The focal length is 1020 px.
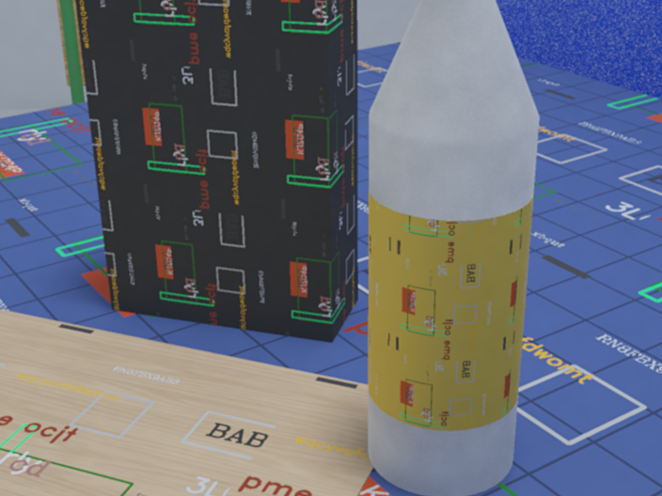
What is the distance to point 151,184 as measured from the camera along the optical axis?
635 mm

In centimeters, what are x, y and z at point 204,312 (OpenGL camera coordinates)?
(-8.2, -4.2, -66.4)

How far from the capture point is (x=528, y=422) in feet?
1.857

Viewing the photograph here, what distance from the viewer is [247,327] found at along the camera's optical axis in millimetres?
659

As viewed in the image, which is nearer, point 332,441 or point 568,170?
point 332,441

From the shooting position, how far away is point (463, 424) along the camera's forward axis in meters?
0.489

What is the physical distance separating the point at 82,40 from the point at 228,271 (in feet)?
0.546

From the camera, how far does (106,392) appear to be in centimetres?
59.5

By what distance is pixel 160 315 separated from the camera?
0.676 m

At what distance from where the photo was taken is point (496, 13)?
1.424 ft

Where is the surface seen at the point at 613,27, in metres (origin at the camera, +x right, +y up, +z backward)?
(0.310, 0.242, -1.124)

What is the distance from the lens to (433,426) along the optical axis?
1.608 ft

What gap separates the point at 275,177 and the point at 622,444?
0.808 feet

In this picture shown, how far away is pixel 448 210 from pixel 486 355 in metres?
0.078

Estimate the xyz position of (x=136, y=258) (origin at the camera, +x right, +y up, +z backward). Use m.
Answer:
(-0.126, -0.007, -0.663)

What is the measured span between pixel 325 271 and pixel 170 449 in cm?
14.7

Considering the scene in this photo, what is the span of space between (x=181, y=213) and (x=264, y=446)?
0.550 ft

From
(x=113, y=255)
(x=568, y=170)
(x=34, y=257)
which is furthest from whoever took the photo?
(x=568, y=170)

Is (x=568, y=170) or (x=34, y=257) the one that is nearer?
(x=34, y=257)

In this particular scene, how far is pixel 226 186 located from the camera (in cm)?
62.0

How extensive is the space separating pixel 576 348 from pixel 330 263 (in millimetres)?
162

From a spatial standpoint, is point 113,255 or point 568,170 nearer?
point 113,255

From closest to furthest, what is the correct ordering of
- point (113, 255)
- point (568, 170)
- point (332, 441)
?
point (332, 441) < point (113, 255) < point (568, 170)
